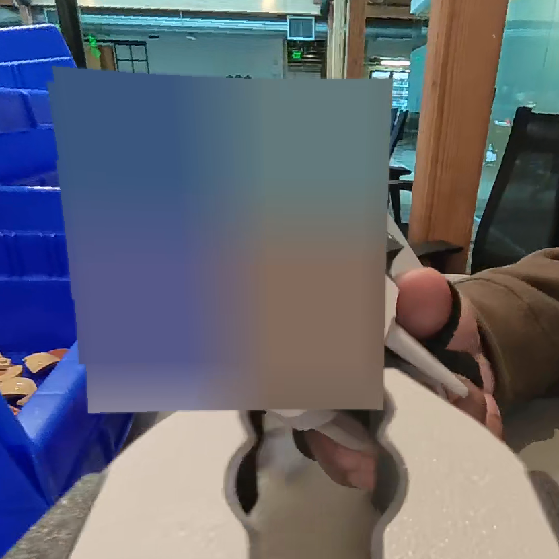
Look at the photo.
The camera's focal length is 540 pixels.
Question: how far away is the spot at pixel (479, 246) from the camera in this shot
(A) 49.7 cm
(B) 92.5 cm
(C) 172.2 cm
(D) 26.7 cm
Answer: C

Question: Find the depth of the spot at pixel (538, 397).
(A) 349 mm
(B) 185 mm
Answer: A

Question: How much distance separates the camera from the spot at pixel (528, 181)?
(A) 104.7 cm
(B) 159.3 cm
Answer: B

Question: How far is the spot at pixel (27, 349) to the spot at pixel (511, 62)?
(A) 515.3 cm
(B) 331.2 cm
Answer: A

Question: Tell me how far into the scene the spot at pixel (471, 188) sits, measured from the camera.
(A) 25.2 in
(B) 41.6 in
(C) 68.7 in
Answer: C

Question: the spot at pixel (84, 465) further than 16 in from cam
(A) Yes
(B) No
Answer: B

